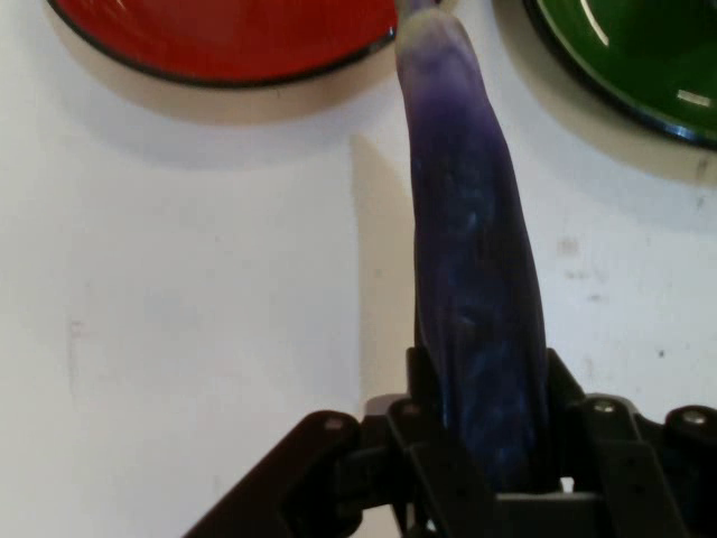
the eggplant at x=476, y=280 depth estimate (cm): 16.5
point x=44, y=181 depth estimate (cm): 34.9
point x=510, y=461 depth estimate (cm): 15.4
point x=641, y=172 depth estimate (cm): 31.5
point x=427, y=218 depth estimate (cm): 17.5
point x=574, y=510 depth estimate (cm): 10.6
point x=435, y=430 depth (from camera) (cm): 12.3
